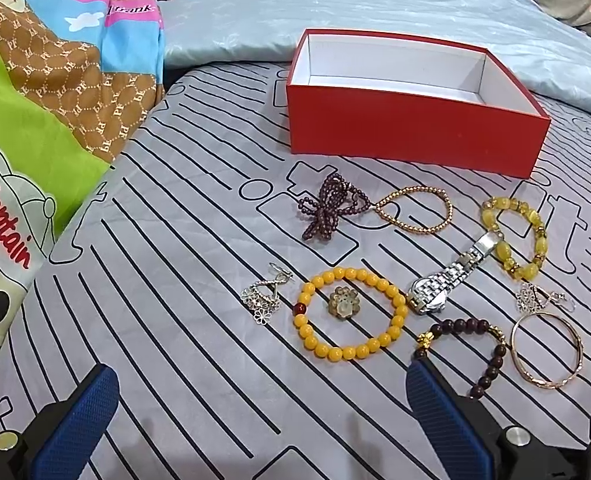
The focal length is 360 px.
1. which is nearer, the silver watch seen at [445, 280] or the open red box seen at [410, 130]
silver watch
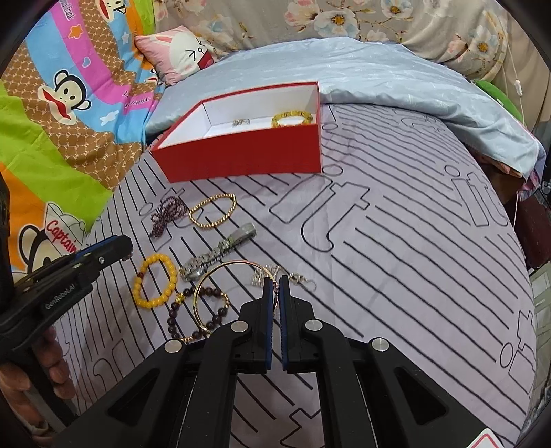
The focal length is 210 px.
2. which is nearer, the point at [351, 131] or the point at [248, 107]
point at [351, 131]
